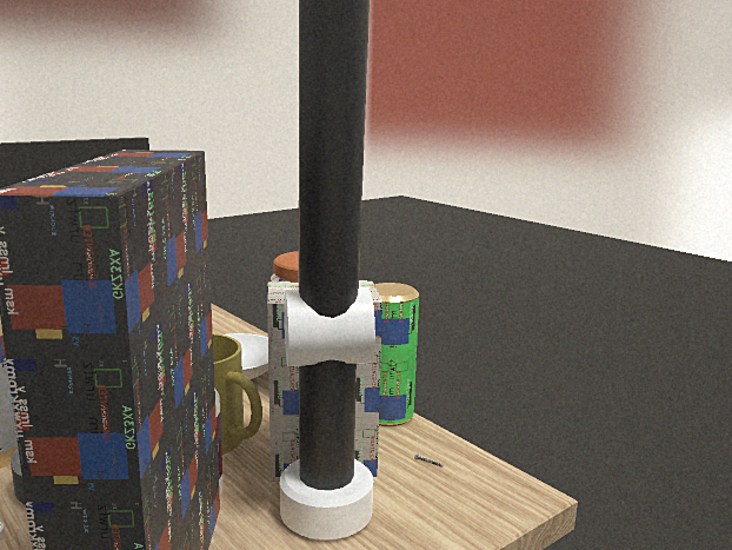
<question>What's the z-distance of the box near 112,384 from the camera, in cm? Round it.</question>
<answer>The distance between the lens and the box near 112,384 is 30 cm.</answer>
<question>What's the camera depth reading for the can near 398,352, in cm? Round it.</question>
<answer>Measured from the camera, the can near 398,352 is 65 cm away.</answer>
<question>If you measured from the camera, would the spot at 325,40 or the spot at 94,325 be closer?</question>
<answer>Comparing the spot at 325,40 and the spot at 94,325, the smaller distance from the camera belongs to the spot at 94,325.</answer>
<question>What is the distance between the box near 112,384 and the can near 398,352, measured point to point, in cm? Round it.</question>
<answer>The straight-line distance between the box near 112,384 and the can near 398,352 is 37 cm.</answer>
<question>how far past the spot at 193,254 is the spot at 539,419, depth-wise
Answer in cm. Round it.</question>
<answer>Seen from the camera, the spot at 539,419 lies further off than the spot at 193,254 by about 195 cm.</answer>
